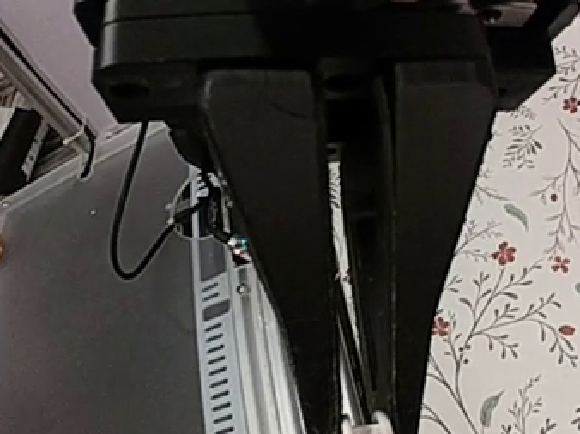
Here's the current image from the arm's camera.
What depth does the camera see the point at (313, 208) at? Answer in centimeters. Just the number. 9.8
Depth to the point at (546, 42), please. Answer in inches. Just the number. 4.6
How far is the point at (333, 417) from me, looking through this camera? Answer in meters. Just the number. 0.106
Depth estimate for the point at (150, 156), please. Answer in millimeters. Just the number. 713
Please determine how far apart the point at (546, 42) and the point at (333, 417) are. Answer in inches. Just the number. 3.6
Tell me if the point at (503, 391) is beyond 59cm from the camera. no
